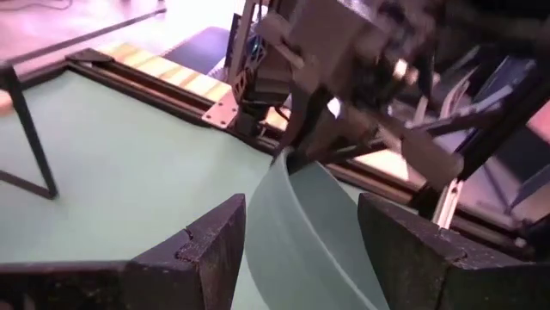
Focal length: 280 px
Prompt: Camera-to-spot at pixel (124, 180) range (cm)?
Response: Roughly 41.3 centimeters.

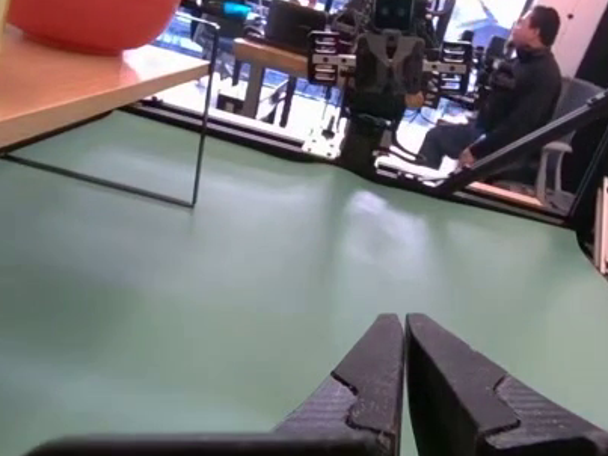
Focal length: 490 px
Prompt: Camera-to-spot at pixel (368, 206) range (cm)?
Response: Roughly 67.6 centimeters.

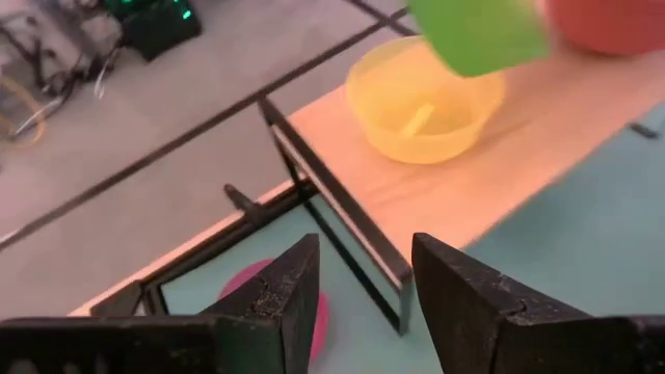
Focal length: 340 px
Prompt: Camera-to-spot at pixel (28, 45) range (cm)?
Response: Roughly 248.0 centimeters.

